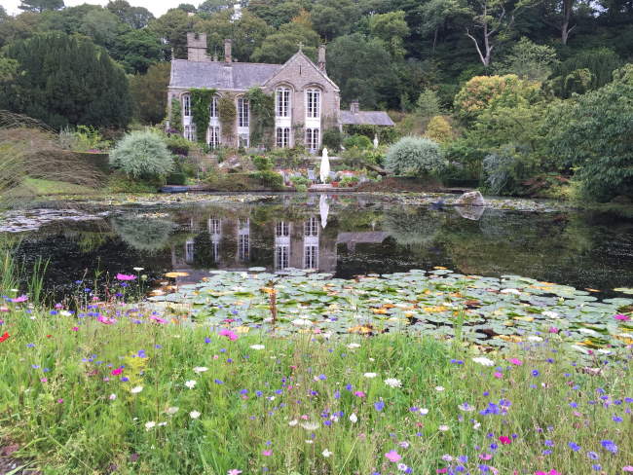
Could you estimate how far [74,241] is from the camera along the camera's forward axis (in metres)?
9.33

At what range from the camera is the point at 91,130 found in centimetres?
3089

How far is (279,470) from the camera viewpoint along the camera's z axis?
207 cm

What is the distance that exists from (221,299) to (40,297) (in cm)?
208

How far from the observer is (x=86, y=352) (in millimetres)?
2885

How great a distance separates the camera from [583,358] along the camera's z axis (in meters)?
3.83

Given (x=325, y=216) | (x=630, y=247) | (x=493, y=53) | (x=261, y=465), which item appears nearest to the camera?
(x=261, y=465)

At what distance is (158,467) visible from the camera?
216 cm

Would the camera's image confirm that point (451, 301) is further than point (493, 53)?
No

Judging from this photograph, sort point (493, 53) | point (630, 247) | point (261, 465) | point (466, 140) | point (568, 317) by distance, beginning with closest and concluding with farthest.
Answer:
point (261, 465), point (568, 317), point (630, 247), point (466, 140), point (493, 53)

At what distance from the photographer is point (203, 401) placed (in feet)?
8.77

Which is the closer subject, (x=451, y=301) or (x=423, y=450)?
(x=423, y=450)

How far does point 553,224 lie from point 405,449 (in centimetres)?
1267

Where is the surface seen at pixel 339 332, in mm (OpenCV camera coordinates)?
(204, 848, 4391)

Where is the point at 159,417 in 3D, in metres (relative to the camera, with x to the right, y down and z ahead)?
(-0.77, 0.88, 2.40)

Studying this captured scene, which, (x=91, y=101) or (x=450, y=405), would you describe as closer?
(x=450, y=405)

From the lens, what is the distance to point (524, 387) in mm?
2840

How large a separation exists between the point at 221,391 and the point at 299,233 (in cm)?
857

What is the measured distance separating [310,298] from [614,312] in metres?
3.29

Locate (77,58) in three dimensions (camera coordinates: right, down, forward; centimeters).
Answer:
(-1548, -1157, 3181)

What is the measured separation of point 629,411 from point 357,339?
1.91 metres

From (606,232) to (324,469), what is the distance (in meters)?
12.3

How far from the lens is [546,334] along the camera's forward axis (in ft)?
14.0
